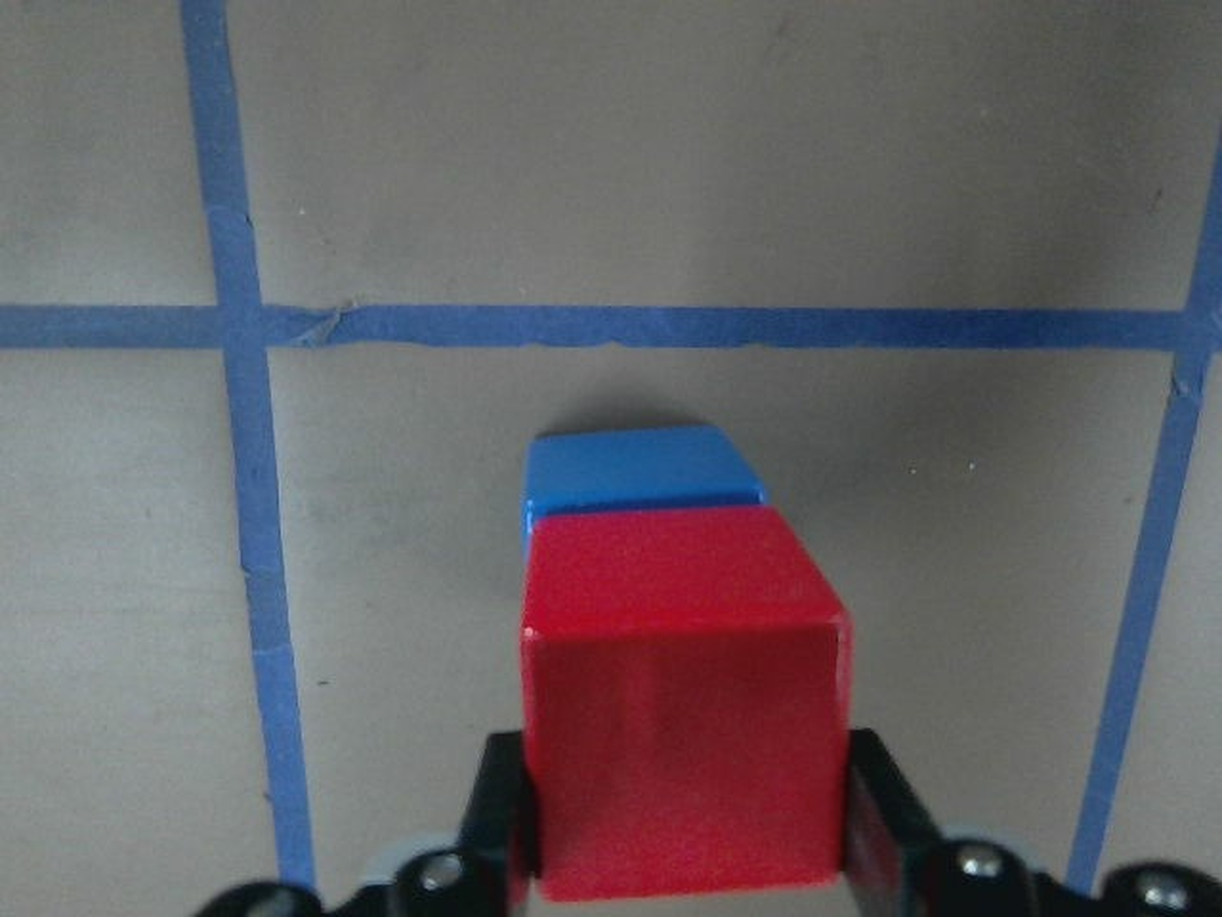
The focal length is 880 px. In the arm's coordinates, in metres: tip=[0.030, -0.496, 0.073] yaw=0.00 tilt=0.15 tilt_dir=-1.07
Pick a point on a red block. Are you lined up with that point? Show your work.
Red block: at (678, 726)
Where the gripper would land: (682, 784)
Offset right in the image ≈ -0.004 m
Offset up in the image ≈ 0.024 m
Image right, in the arm's axes = (cos(yaw), sin(yaw)) = (cos(0.00), sin(0.00)) = (1.000, 0.000)
Image up, in the arm's axes = (-sin(yaw), cos(yaw)) = (0.000, 1.000)
Move = offset right · image right + offset up · image up = -0.004 · (1.000, 0.000) + 0.024 · (0.000, 1.000) = (-0.004, 0.024) m
New position = tip + move = (0.030, -0.496) + (-0.004, 0.024) = (0.026, -0.472) m
Length of the move = √((-0.004)² + 0.024²) = 0.024 m
Lined up (within 0.02 m)? 0.024 ≥ 0.02, so no
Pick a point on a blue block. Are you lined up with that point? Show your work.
Blue block: at (640, 474)
Where the gripper would land: (682, 784)
Offset right in the image ≈ -0.003 m
Offset up in the image ≈ 0.047 m
Image right, in the arm's axes = (cos(yaw), sin(yaw)) = (cos(0.00), sin(0.00)) = (1.000, 0.000)
Image up, in the arm's axes = (-sin(yaw), cos(yaw)) = (0.000, 1.000)
Move = offset right · image right + offset up · image up = -0.003 · (1.000, 0.000) + 0.047 · (0.000, 1.000) = (-0.003, 0.047) m
New position = tip + move = (0.030, -0.496) + (-0.003, 0.047) = (0.027, -0.449) m
Length of the move = √((-0.003)² + 0.047²) = 0.047 m
Lined up (within 0.02 m)? 0.047 ≥ 0.02, so no
